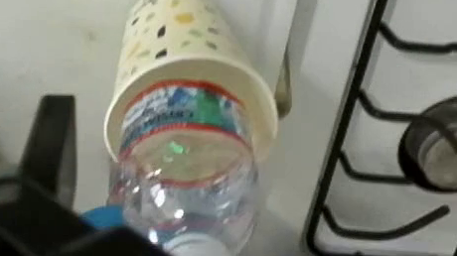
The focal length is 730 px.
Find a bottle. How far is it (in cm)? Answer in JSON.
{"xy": [186, 176], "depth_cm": 29.8}
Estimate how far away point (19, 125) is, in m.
0.494
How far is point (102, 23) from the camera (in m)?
0.456
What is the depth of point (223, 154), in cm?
30.5
